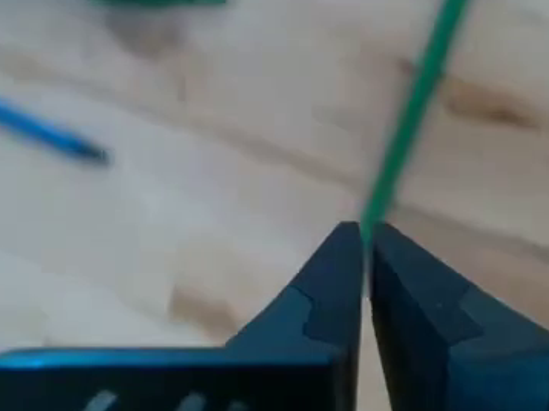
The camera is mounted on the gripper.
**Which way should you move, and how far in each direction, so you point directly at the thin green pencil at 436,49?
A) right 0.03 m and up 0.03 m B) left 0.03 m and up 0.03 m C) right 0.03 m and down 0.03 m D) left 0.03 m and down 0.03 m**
A

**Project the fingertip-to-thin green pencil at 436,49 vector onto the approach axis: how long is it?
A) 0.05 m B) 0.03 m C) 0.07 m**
C

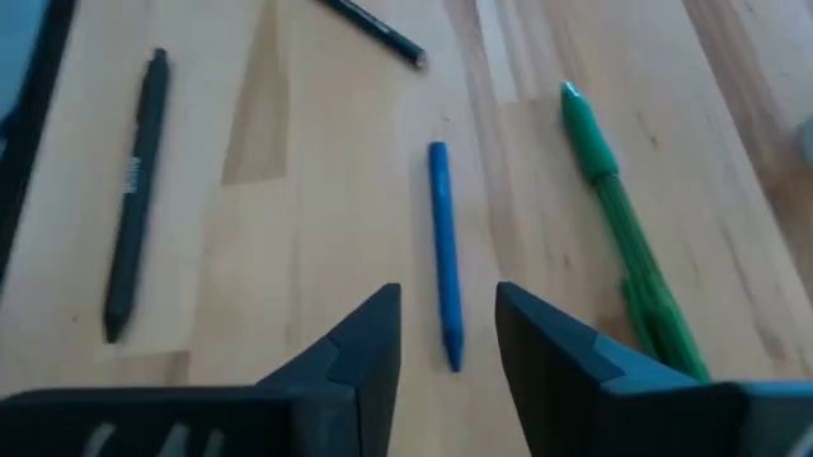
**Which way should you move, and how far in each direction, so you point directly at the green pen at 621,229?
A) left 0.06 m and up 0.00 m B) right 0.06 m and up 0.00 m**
B

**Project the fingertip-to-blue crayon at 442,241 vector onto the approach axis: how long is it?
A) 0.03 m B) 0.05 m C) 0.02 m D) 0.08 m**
B

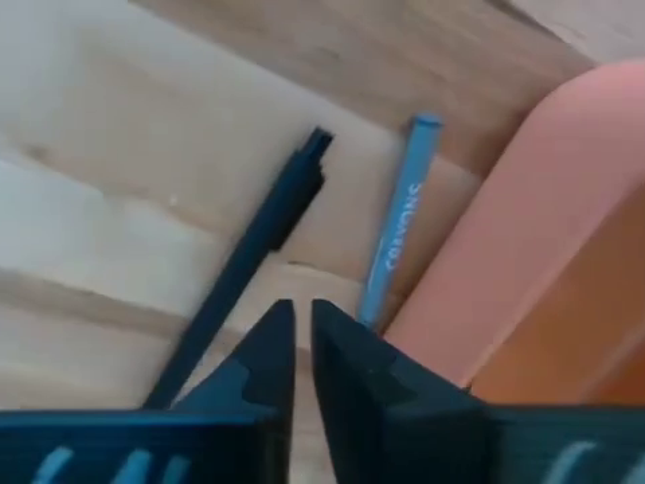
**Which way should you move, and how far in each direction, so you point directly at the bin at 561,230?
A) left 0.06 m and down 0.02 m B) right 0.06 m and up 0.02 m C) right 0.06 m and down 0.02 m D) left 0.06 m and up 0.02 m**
B

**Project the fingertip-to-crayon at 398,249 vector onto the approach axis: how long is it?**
0.05 m

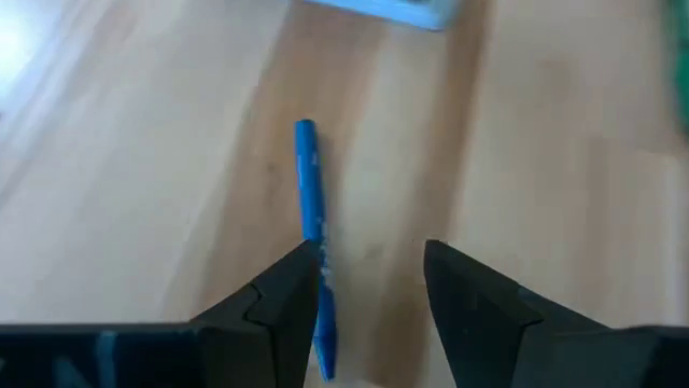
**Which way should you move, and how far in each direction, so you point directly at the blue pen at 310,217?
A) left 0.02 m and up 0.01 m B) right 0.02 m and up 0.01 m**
A

